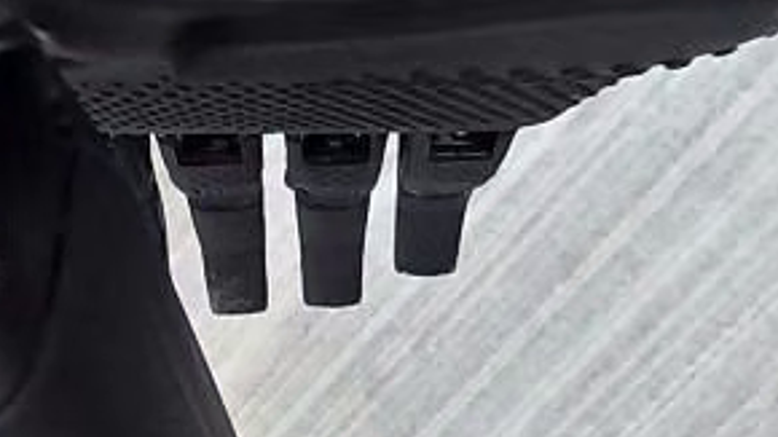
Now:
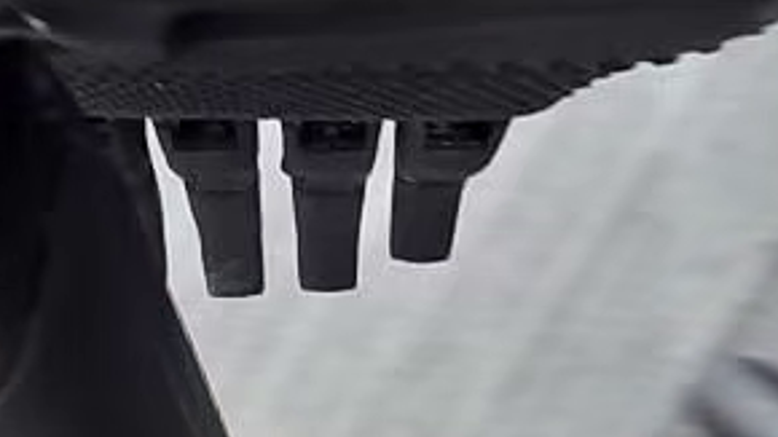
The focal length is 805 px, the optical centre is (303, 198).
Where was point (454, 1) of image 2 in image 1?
on the gripper
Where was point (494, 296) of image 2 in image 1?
[736, 401]
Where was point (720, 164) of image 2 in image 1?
out of view
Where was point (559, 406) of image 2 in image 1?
out of view
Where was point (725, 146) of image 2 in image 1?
out of view
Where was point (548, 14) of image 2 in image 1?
on the gripper
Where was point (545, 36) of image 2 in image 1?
on the gripper
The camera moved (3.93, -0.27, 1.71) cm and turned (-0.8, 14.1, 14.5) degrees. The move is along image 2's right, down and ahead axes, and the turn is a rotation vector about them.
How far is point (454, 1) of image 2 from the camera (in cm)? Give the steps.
In image 1: it moves with the camera, so can't triangulate
Depth ≈ 6.5 cm
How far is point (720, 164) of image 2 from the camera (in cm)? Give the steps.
In image 1: out of view, so can't triangulate
Depth ≈ 61.2 cm
